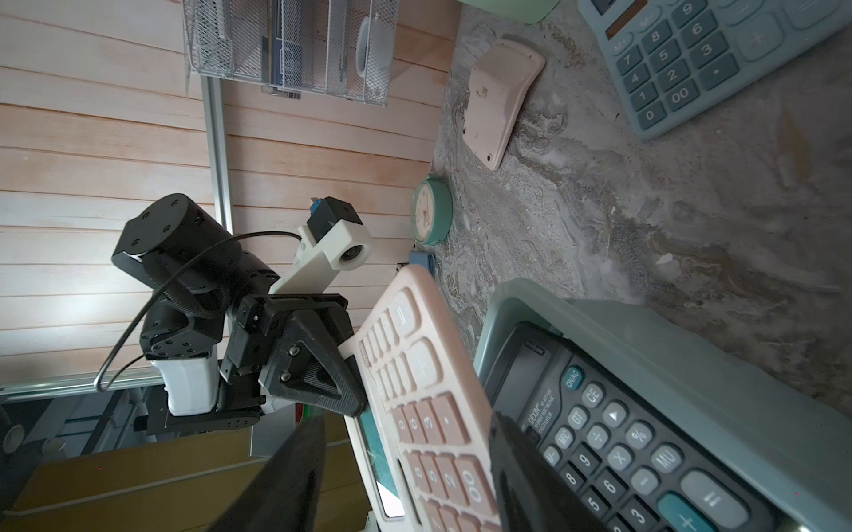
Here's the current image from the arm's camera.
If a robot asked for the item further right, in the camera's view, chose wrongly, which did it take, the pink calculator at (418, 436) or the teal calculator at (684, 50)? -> the pink calculator
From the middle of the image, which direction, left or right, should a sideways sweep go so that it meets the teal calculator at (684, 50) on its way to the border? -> right
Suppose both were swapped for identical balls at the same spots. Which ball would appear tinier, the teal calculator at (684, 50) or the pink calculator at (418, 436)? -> the teal calculator
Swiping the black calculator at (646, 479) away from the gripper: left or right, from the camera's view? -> right
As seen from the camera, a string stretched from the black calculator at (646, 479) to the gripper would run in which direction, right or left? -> left
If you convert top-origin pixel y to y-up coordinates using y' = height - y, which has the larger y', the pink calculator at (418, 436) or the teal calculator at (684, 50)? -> the teal calculator
